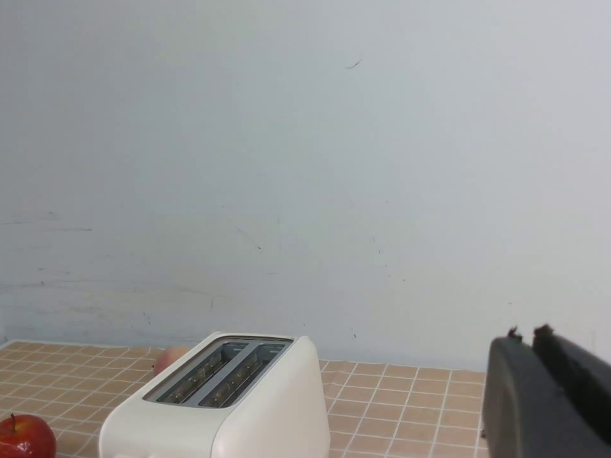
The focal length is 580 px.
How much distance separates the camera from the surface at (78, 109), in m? 0.966 meters
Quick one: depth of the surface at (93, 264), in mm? 1040 millimeters
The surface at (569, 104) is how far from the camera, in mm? 735 millimeters
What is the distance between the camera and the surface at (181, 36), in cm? 87.7 centimeters
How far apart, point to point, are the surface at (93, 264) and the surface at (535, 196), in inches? 29.4 inches
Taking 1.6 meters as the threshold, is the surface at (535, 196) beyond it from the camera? no
